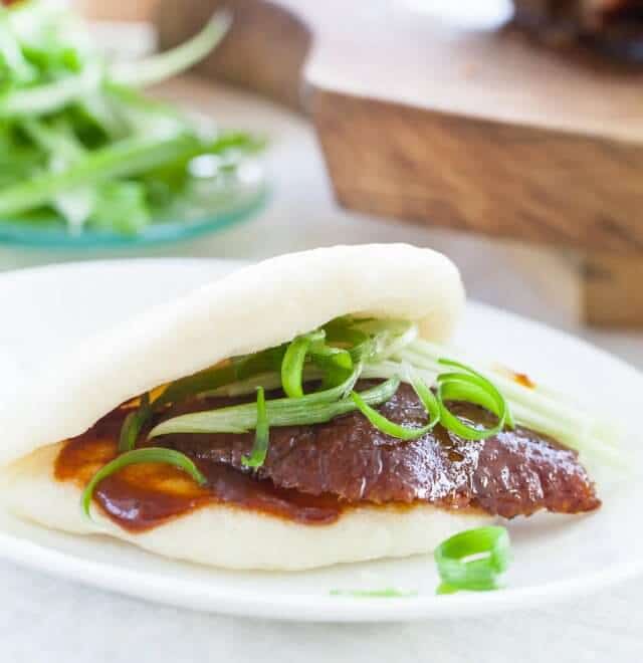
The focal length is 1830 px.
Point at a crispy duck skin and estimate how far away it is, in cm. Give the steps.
Pixel: (411, 463)
Endpoints: (158, 439), (589, 478)
Span in the image = √((589 - 158)² + (478 - 439)²) = 433 px
True span ≈ 9.4 cm
Distance from the camera = focal length · true span / span in the image = 1830 · 9.4 / 433 = 39.7 cm
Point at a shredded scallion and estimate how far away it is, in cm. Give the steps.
Pixel: (138, 459)
Endpoints: (82, 491), (187, 456)
Span in the image = √((187 - 82)² + (491 - 456)²) = 111 px
True span ≈ 2.4 cm
Distance from the camera = focal length · true span / span in the image = 1830 · 2.4 / 111 = 39.6 cm
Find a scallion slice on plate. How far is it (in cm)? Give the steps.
Pixel: (473, 560)
Endpoints: (437, 589), (508, 538)
Span in the image = √((508 - 437)² + (589 - 538)²) = 87 px
True span ≈ 1.8 cm
Distance from the camera = focal length · true span / span in the image = 1830 · 1.8 / 87 = 37.9 cm
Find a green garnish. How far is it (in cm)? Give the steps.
Pixel: (276, 412)
Endpoints: (150, 432), (397, 388)
Span in the image = √((397 - 150)² + (432 - 388)²) = 251 px
True span ≈ 5.5 cm
Distance from the camera = focal length · true span / span in the image = 1830 · 5.5 / 251 = 40.1 cm
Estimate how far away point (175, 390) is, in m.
0.41
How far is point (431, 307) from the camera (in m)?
0.42
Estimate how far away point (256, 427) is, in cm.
39.6
